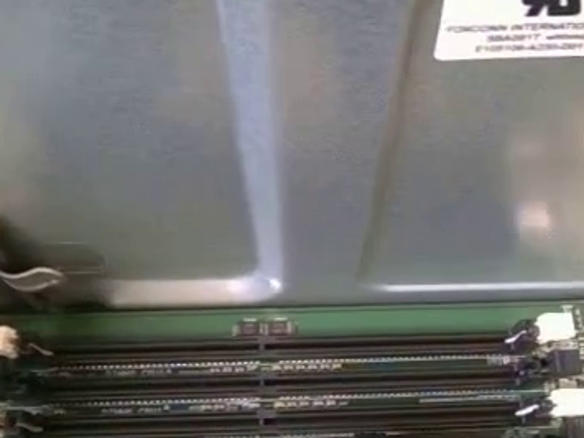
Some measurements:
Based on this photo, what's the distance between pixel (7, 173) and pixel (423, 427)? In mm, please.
Approximately 118 mm.
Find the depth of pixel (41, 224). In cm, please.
Approximately 15.3 cm.
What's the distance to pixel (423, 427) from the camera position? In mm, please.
Approximately 170 mm.
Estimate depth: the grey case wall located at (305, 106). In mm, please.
Approximately 110 mm.
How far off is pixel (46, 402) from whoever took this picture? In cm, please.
Approximately 17.4 cm.
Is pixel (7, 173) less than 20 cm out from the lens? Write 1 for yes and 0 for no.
1
